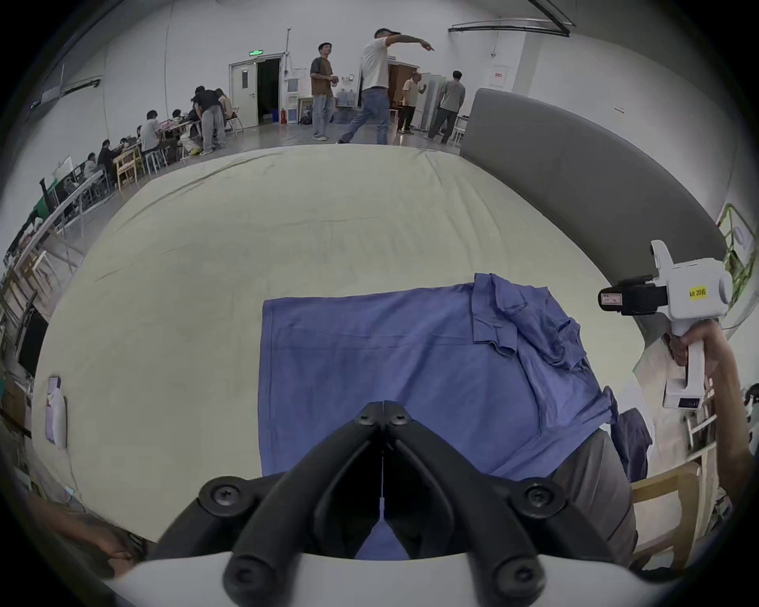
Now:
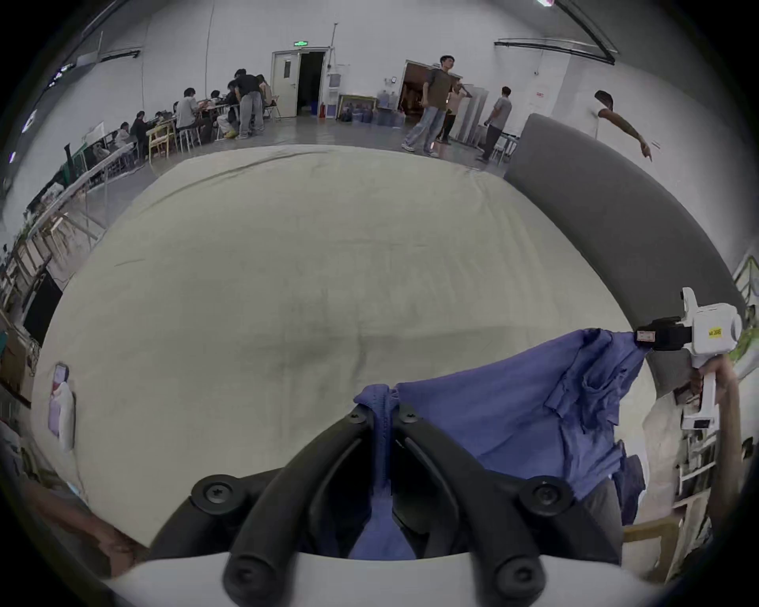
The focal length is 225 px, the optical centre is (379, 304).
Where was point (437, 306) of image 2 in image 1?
[376, 266]
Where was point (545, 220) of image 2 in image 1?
[502, 187]
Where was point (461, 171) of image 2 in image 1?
[413, 152]
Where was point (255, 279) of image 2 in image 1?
[211, 266]
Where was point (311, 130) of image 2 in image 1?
[274, 137]
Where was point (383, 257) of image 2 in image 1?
[325, 232]
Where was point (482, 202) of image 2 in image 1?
[432, 176]
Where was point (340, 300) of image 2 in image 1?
[283, 272]
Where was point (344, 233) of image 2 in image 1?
[290, 217]
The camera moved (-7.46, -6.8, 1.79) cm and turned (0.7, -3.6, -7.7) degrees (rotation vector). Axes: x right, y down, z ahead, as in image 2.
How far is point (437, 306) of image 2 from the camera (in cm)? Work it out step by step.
In image 1: (376, 266)
Lens distortion: small
Corrected for the turn = (376, 266) rotated by (-0.7, 3.6, 7.7) degrees = (395, 270)
Disparity in x = 395 − 437 = -42 px
Pixels from centre = 395 − 379 = 16 px
Depth = (focal length × move right − pixels from centre × move ahead) ÷ disparity = (225 × (-7.46) − 16 × 1.79) ÷ (-42) = (-1678.5 − 28.64) ÷ (-42) = -1707.14 ÷ (-42) = 40.6 cm
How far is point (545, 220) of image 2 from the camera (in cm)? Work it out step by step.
In image 1: (502, 187)
Lens distortion: too large to triangulate
Depth ≈ 85.0 cm
